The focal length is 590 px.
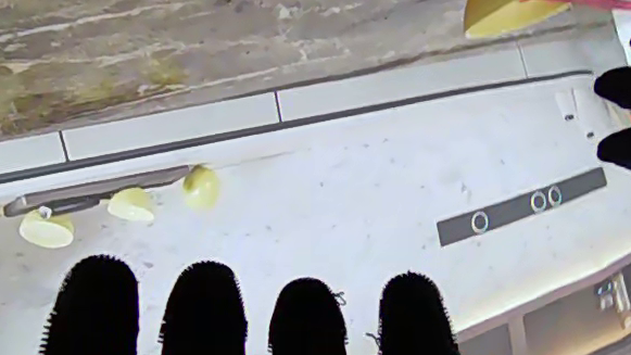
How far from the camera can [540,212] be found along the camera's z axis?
922 millimetres

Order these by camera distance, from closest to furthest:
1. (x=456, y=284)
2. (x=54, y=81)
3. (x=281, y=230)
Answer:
(x=54, y=81)
(x=281, y=230)
(x=456, y=284)

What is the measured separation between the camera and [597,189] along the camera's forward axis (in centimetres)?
101.0

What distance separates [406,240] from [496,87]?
297mm

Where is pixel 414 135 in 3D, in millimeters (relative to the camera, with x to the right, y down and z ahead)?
(135, -56, 815)

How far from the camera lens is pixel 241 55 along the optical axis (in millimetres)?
448

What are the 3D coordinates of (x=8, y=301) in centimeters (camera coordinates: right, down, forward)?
(-27.8, 11.3, 53.4)

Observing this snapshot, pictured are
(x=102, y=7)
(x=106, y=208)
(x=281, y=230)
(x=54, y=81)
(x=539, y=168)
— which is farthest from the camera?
(x=539, y=168)

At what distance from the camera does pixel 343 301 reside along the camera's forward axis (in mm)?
711

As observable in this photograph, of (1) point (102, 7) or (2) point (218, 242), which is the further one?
(2) point (218, 242)

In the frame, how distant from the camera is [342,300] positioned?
70.9 cm

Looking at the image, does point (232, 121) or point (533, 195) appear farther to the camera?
point (533, 195)

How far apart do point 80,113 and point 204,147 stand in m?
0.197

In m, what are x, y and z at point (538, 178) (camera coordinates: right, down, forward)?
(0.351, 0.003, 0.932)

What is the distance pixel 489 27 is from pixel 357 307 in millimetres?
395

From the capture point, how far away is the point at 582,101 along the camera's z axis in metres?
1.024

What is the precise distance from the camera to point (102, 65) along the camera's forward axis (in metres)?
0.377

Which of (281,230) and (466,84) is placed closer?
(281,230)

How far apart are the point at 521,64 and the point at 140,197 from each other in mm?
620

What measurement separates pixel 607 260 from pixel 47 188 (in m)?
0.871

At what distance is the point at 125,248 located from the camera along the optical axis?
1.957ft

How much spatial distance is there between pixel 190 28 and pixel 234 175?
320 millimetres

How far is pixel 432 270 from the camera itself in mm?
792
